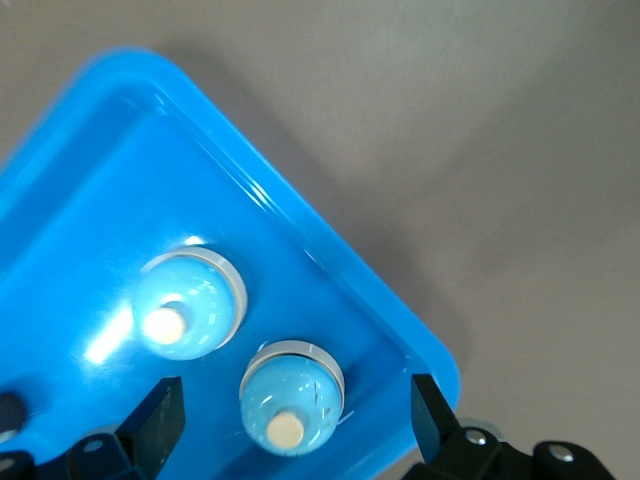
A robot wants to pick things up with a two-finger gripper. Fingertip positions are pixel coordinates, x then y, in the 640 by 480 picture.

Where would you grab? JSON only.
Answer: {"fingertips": [[224, 374], [359, 404]]}

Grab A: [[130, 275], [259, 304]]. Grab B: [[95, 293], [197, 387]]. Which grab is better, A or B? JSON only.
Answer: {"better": "A", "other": "slips"}

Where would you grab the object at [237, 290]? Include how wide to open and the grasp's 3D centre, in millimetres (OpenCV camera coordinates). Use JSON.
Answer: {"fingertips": [[141, 247], [243, 348]], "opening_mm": 89, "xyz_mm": [-81, 36, 242]}

